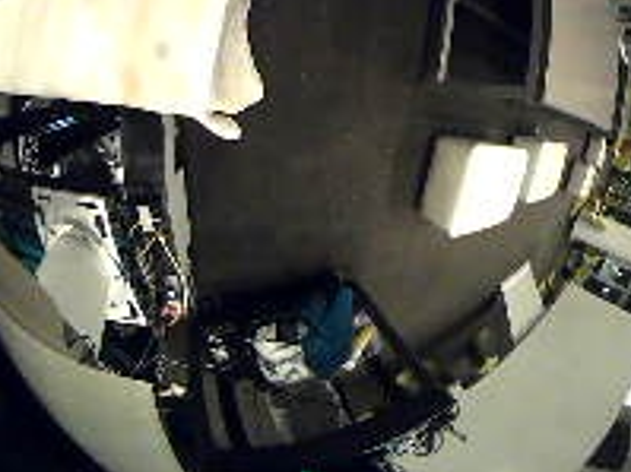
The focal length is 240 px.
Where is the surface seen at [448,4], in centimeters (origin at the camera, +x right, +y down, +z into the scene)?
(54.4, -96.6, 58.0)

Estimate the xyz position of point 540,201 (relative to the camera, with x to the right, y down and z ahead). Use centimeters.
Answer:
(267.5, -15.5, 212.4)

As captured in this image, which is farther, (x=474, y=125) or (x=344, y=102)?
(x=474, y=125)

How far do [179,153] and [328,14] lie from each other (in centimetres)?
77.3

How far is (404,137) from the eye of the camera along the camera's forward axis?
3.386ft

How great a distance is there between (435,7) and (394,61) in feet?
1.330

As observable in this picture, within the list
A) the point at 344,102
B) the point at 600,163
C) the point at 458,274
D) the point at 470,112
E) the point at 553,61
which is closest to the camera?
the point at 553,61

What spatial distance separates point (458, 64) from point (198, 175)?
53.31 inches

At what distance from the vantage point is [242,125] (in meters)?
0.815

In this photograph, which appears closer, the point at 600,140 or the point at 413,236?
the point at 413,236

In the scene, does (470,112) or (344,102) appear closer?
(344,102)

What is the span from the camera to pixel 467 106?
104.8 centimetres

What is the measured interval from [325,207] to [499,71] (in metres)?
1.398

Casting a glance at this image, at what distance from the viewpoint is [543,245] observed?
9.639 feet

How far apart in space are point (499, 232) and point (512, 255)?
2.586 feet

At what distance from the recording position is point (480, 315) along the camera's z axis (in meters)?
2.784

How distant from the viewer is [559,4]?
23.5 cm

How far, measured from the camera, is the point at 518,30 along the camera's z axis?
0.807m

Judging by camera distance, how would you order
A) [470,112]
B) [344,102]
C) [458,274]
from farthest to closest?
[458,274]
[470,112]
[344,102]

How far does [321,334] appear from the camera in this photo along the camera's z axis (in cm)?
95.5

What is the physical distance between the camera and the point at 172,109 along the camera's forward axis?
0.816 ft

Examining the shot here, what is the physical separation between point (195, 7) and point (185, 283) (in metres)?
0.808

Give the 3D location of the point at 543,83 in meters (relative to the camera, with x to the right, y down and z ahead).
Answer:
(0.694, -0.401, 0.403)
